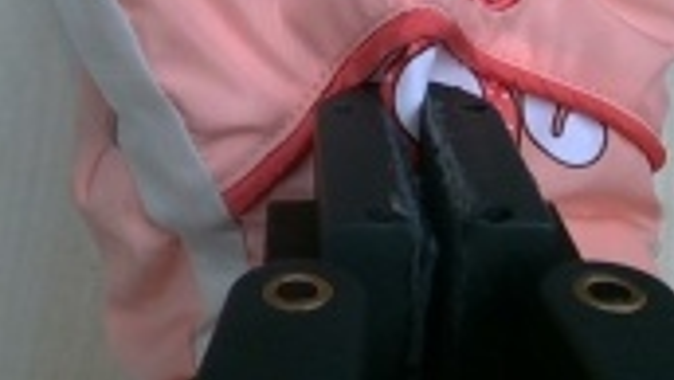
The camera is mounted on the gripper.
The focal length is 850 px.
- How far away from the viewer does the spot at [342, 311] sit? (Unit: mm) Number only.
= 69
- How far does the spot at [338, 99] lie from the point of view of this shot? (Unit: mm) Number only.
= 108
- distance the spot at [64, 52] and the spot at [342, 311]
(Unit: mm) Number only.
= 165
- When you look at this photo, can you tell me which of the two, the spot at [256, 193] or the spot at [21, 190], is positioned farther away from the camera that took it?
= spot at [21, 190]
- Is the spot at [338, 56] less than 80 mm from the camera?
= no
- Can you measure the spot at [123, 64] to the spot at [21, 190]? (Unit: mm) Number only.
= 105
